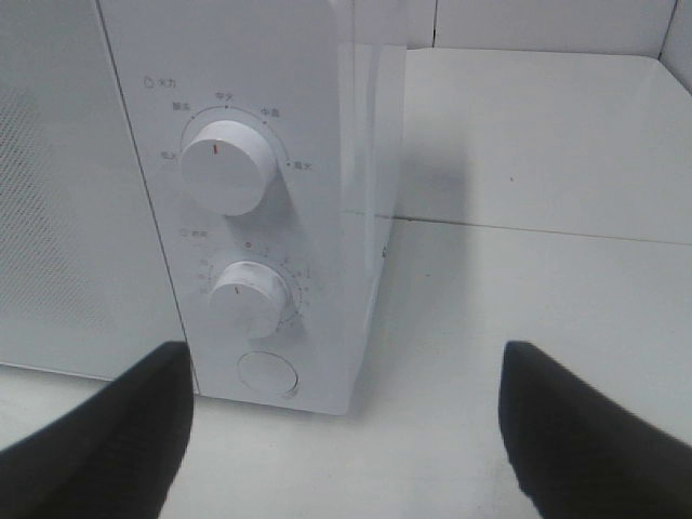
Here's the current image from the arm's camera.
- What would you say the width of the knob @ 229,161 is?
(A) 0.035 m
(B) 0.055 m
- (A)
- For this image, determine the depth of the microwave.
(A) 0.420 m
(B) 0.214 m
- (B)
